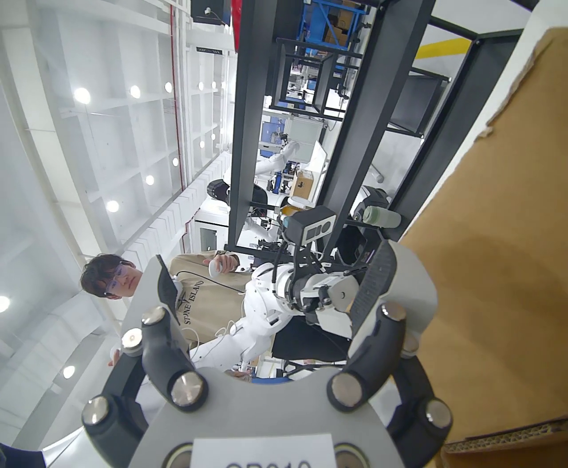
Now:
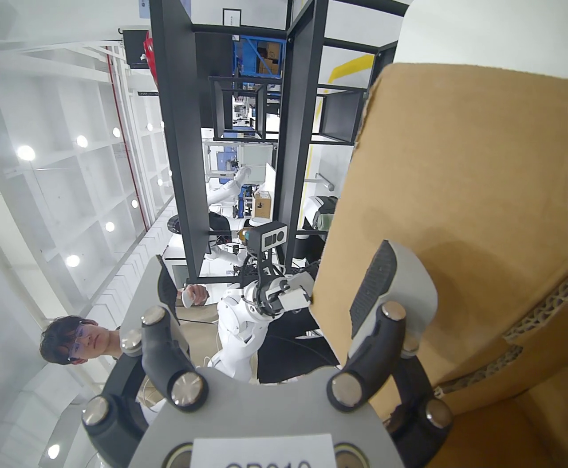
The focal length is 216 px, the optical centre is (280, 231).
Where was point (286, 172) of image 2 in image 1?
[344, 156]
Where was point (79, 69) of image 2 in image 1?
[141, 18]
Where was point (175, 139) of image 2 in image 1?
[244, 102]
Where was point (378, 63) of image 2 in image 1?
[474, 50]
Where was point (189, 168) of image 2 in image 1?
[249, 135]
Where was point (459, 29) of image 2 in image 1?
out of view
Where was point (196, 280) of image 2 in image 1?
[233, 248]
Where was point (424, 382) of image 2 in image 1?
on the gripper
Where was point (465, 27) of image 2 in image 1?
out of view
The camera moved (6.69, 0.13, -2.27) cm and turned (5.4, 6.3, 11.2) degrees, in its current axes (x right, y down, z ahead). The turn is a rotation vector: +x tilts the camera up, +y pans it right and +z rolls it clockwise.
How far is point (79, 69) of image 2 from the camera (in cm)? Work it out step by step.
Match in image 1: (141, 18)
Lens distortion: too large to triangulate
Depth by eye: about 313.5 cm
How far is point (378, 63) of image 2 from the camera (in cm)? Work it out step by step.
Match in image 1: (474, 50)
Lens distortion: too large to triangulate
Depth by eye: about 77.3 cm
